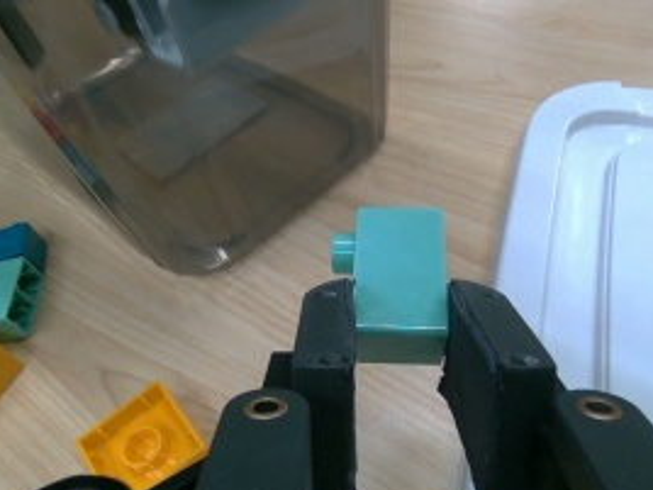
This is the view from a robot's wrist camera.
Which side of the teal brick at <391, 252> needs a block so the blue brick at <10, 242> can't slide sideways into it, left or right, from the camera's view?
Left.
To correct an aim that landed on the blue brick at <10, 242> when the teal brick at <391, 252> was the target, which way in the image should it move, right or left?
Right.
